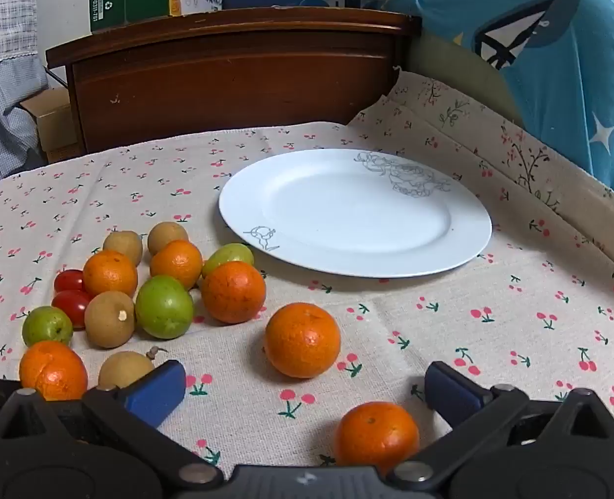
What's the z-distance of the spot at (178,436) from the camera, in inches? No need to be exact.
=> Around 5 inches.
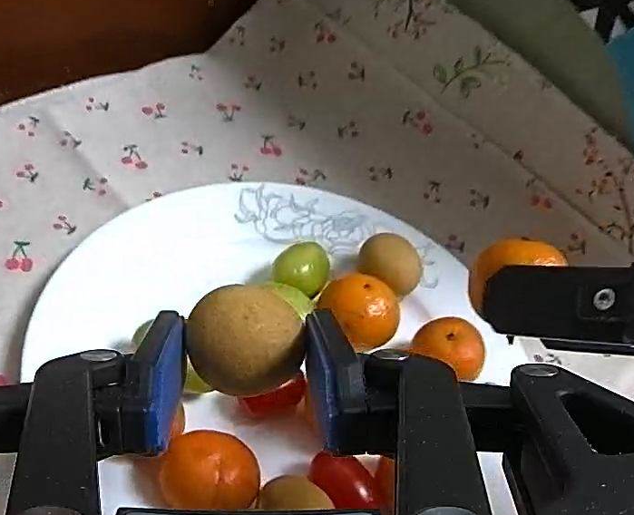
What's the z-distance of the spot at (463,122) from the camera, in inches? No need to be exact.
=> Around 14 inches.
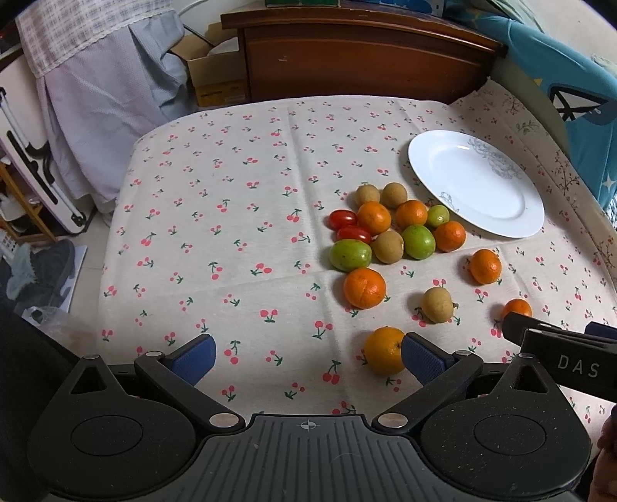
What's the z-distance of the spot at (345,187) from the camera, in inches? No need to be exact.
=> Around 12 inches.
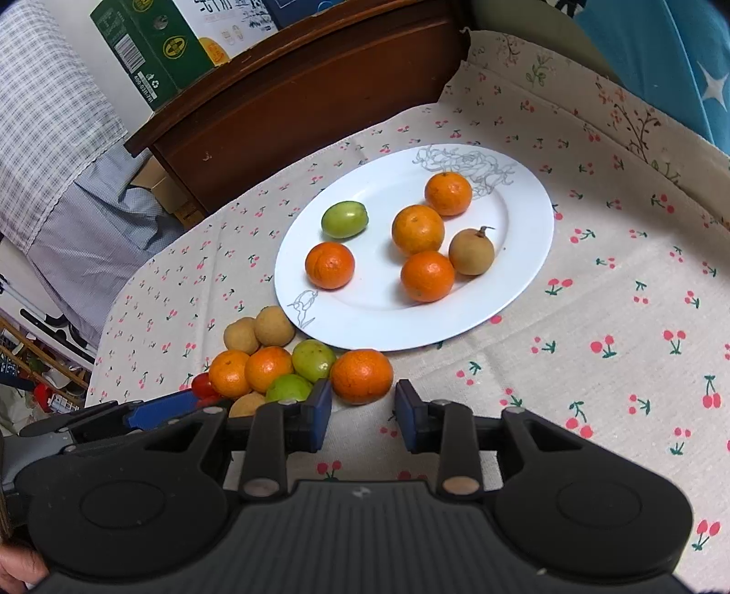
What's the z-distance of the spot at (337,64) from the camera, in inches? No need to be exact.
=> Around 13 inches.
